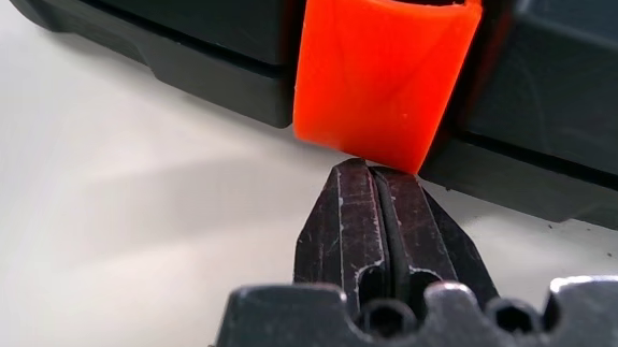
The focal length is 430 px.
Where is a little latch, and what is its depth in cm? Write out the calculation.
Location: (384, 70)
Edges: (300, 44), (455, 86)
Apparent size = sqrt((455 - 300)**2 + (86 - 44)**2) = 161 px
Actual size ~ 2.7 cm
Depth = focal length * actual size / apparent size = 430 * 2.7 / 161 = 7.2 cm
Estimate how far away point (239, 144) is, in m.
0.112
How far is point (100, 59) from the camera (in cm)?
12.3
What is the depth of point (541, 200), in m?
0.091
